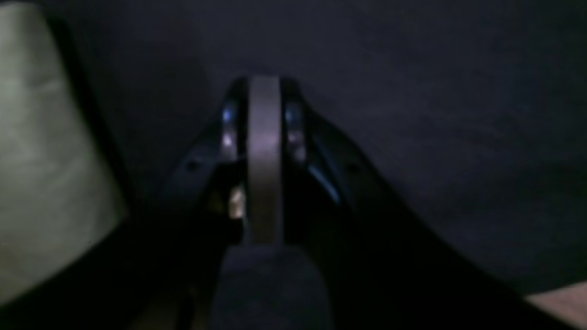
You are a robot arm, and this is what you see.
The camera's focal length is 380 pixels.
The distance between the lens and pixel (285, 0) is 0.20 metres.
The depth at pixel (171, 76) is 0.21 metres.
The depth of pixel (553, 136) is 0.21 metres.
Pixel (532, 10) has a depth from the camera of 0.20 metres.
The z-distance from the camera to pixel (442, 76) is 0.20 metres.
